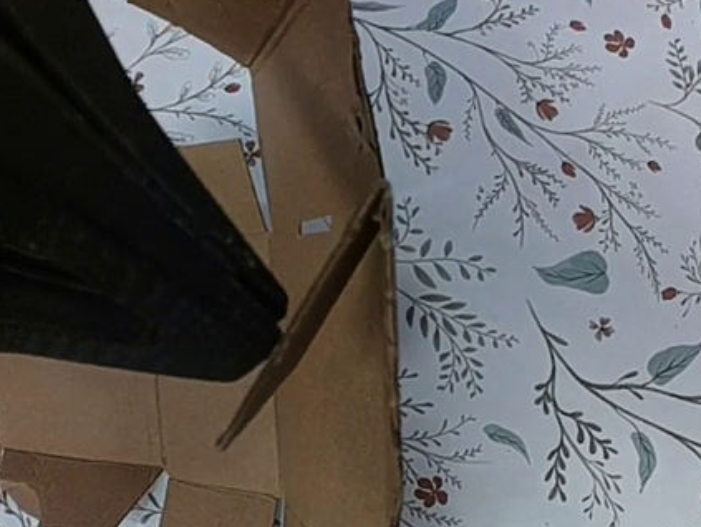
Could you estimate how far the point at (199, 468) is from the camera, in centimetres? 22.3 cm
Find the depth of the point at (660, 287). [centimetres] 22.9 cm
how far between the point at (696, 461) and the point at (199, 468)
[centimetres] 22.2 cm
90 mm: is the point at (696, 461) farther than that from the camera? yes
